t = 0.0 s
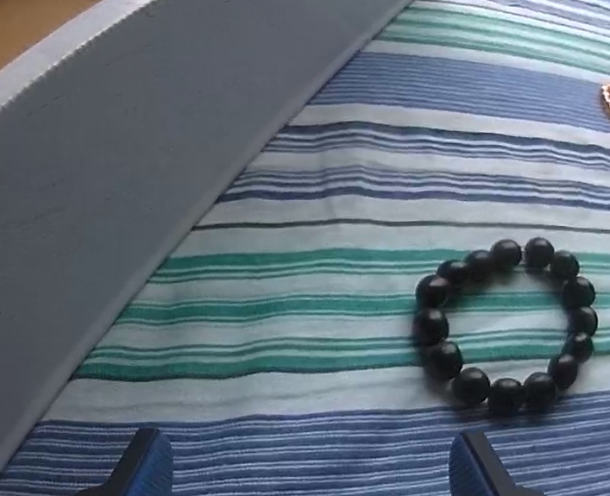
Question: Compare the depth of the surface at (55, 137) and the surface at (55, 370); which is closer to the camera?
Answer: the surface at (55, 137)

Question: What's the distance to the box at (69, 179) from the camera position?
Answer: 5.1 inches

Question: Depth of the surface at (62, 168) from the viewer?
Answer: 4.9 inches

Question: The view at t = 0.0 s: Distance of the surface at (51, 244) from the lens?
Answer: 5.2 inches

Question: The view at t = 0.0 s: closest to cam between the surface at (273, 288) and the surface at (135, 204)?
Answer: the surface at (135, 204)

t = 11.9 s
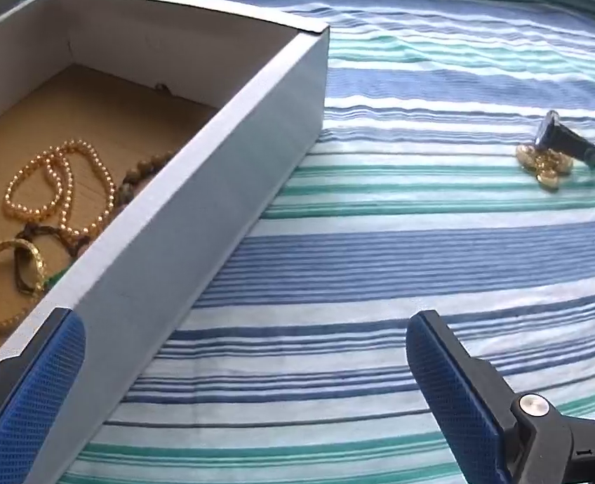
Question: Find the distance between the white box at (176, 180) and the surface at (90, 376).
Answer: 4.1 inches

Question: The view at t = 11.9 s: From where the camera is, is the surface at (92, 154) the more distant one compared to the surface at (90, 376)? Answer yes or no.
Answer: yes

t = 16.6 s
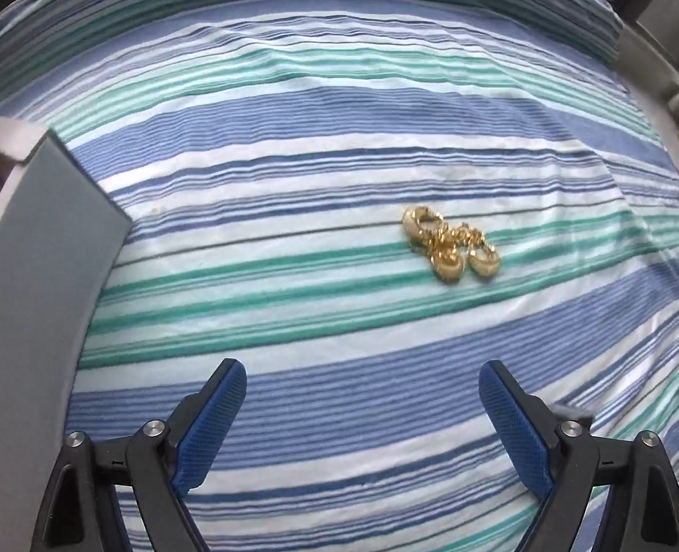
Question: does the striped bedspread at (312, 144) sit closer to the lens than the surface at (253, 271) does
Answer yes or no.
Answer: no

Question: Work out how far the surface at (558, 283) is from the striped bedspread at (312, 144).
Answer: 8.2 inches

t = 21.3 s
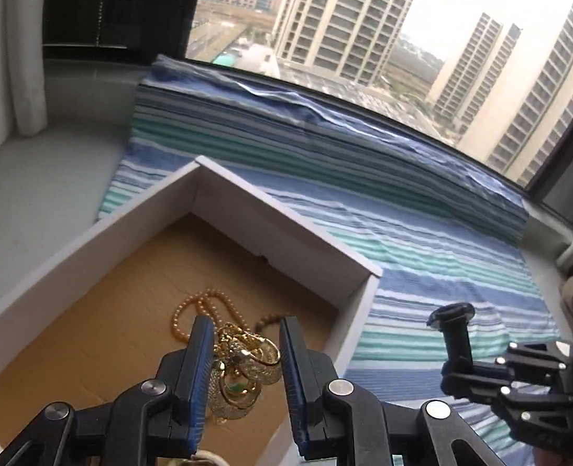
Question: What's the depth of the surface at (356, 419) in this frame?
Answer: 2.6 inches

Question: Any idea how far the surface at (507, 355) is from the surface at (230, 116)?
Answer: 23.7 inches

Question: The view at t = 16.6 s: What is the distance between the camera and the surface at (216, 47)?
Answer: 9.1 inches

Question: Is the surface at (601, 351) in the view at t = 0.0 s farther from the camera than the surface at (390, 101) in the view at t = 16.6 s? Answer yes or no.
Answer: no

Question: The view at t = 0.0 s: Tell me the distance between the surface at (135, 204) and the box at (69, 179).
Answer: 1.4 inches

